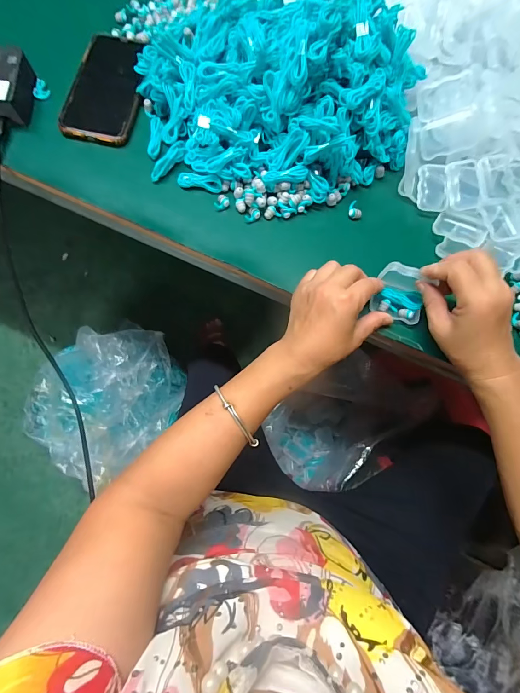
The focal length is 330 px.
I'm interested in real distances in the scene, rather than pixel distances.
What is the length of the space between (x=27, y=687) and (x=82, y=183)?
42.2 cm

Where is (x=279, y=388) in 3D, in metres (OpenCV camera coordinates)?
(0.018, 0.040, 0.312)

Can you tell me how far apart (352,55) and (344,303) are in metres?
0.256

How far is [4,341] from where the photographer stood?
3.288 ft

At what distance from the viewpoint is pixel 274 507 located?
39.7 cm

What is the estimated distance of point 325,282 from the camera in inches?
12.63

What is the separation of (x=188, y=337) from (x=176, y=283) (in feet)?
0.688

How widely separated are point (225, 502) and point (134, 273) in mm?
912

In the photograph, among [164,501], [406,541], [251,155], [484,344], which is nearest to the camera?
[164,501]

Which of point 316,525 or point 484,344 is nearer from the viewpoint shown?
point 484,344

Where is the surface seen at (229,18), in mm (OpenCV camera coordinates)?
(-34, -362, 365)

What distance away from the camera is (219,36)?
365 mm

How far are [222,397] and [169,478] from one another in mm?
81

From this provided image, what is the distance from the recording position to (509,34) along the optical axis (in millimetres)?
416

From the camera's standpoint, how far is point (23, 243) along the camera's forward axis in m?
1.119

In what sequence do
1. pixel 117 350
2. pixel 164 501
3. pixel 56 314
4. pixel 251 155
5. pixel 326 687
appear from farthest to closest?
pixel 56 314, pixel 117 350, pixel 251 155, pixel 164 501, pixel 326 687

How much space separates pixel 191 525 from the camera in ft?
1.239

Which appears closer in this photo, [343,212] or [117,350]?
[343,212]

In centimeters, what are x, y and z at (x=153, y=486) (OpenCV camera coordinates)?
(-8.5, 11.1, 26.4)

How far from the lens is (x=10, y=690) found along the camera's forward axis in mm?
149

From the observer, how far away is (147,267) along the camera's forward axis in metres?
1.146

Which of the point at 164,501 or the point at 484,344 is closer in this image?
the point at 164,501
